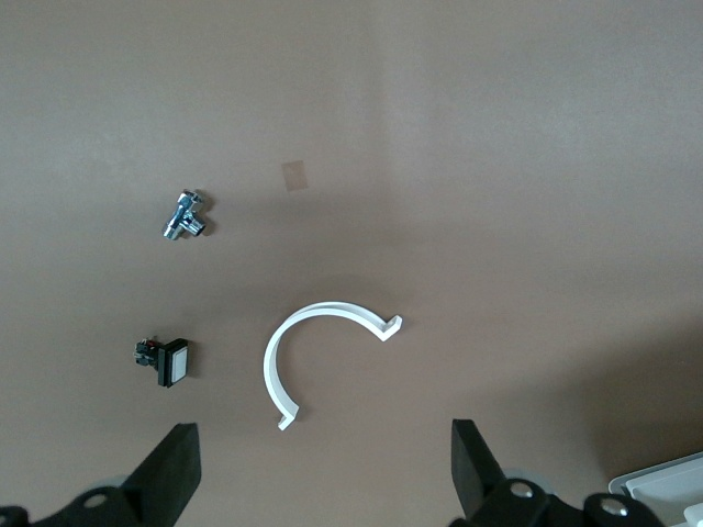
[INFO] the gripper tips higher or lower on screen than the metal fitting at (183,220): lower
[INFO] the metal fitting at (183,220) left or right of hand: left
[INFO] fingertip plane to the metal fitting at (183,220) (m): 0.31
